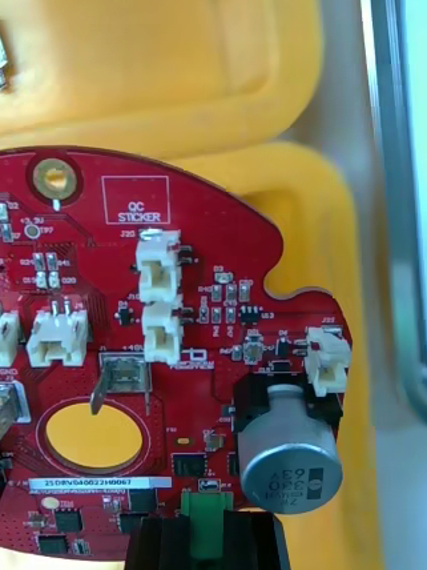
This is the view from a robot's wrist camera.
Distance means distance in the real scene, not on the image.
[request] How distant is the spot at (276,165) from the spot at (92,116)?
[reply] 9.3 cm
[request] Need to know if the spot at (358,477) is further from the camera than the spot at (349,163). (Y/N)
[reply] N
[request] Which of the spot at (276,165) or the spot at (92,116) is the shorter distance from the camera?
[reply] the spot at (276,165)
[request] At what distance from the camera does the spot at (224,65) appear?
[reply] 21.9 cm
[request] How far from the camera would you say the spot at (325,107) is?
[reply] 22.8 cm
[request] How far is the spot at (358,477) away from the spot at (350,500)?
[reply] 1.0 cm
